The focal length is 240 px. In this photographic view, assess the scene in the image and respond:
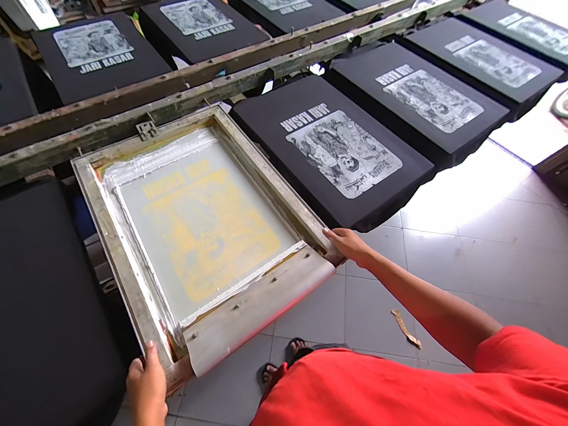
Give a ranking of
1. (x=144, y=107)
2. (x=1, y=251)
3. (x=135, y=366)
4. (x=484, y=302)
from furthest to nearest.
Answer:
(x=484, y=302), (x=144, y=107), (x=1, y=251), (x=135, y=366)

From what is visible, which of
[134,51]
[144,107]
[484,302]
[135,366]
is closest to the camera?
[135,366]

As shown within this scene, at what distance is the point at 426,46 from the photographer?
1124 mm

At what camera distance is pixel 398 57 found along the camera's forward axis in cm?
107.9

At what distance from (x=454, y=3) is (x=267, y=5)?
112.4 centimetres

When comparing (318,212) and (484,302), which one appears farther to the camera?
(484,302)

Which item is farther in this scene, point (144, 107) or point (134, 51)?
point (134, 51)

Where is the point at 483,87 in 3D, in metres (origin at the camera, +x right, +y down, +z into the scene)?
(0.822, -0.516, 0.980)

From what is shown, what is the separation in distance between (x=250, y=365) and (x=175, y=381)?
2.946 ft

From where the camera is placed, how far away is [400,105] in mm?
921

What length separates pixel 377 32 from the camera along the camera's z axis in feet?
3.72

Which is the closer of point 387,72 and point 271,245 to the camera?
point 271,245

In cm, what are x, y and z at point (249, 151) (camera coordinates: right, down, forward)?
(-10.5, -18.9, 73.3)

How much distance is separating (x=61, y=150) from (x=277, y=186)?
64.6cm

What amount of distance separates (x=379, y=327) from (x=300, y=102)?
1256 millimetres

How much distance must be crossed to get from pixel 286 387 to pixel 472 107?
1127mm

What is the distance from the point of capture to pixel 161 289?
1.795 ft

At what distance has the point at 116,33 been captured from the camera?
1051 millimetres

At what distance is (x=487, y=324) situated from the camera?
14.31 inches

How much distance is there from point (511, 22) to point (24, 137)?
7.089 feet

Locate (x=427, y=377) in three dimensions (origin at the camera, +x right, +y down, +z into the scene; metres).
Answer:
(0.153, 0.176, 0.254)

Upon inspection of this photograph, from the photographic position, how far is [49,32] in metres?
1.03

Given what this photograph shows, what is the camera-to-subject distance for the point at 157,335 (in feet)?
1.57
